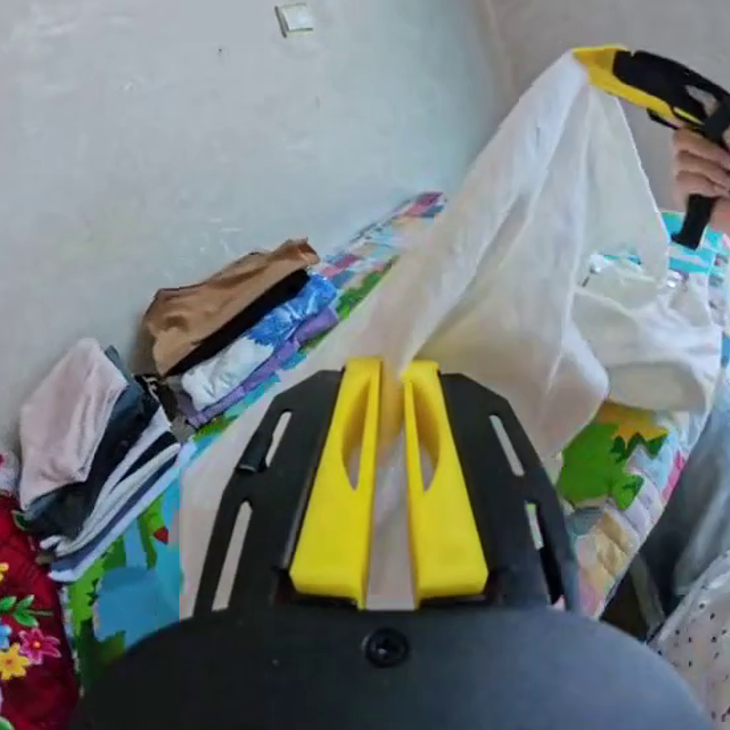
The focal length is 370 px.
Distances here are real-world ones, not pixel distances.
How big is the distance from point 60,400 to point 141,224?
0.527m

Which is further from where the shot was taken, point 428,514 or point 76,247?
point 76,247

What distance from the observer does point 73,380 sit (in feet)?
2.367

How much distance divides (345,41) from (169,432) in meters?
1.399

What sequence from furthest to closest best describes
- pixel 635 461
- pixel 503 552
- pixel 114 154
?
pixel 114 154 → pixel 635 461 → pixel 503 552

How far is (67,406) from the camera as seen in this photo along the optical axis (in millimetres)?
672

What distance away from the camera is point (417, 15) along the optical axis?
117.2 centimetres

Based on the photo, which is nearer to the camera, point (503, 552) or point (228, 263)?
point (503, 552)

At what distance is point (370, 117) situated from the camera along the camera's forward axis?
125.2 cm

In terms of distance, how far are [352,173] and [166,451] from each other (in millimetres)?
1129

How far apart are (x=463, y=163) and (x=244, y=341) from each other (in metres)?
1.430

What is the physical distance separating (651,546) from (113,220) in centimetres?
150.5

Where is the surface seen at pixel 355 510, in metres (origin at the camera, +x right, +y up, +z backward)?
(-0.002, -0.030, -0.074)

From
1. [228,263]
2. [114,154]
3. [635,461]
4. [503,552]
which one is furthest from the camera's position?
[228,263]

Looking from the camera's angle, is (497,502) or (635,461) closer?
(497,502)

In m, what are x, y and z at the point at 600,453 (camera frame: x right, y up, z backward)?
(0.317, -0.122, -0.436)

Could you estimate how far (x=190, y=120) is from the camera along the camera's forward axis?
0.893 meters

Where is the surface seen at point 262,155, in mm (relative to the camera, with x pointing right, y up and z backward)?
(-342, 667, -1073)

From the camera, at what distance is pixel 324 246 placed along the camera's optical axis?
1.323 m

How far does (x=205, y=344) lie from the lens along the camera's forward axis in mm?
805

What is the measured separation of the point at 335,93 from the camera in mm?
1130

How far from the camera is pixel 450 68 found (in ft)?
4.528

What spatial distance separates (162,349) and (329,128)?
0.947 metres
